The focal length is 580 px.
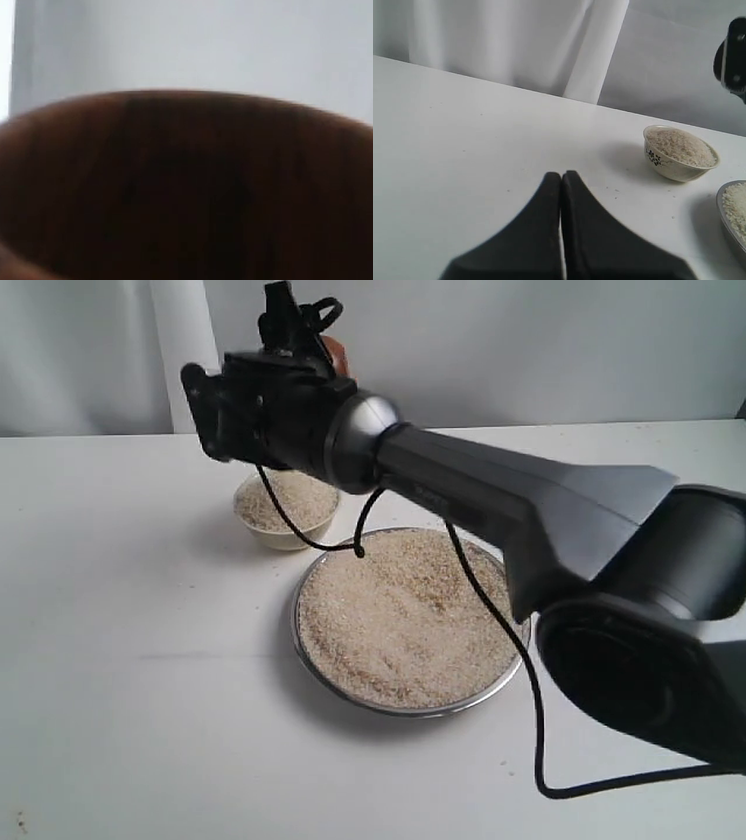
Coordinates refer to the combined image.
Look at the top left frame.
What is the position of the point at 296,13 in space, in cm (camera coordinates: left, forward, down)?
(-6.5, 34.6, -7.5)

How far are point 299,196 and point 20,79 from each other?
359 mm

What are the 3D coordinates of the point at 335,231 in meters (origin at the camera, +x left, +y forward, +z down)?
(-0.030, 0.116, 0.018)

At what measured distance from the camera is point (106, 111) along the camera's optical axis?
11.3 centimetres

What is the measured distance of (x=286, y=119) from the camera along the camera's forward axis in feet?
0.390

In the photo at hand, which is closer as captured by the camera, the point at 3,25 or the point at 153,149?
the point at 153,149

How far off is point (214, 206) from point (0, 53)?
27.7 cm

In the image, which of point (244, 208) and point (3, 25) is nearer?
point (244, 208)

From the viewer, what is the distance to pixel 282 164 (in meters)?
0.120

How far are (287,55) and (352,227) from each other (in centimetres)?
25.2

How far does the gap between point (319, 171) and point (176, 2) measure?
282 mm

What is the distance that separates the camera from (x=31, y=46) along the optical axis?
17.27 inches

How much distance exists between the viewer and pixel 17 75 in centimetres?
43.8

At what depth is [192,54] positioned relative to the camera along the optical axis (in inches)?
15.15

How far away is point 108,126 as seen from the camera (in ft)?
0.372

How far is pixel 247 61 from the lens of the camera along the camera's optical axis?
0.368 metres
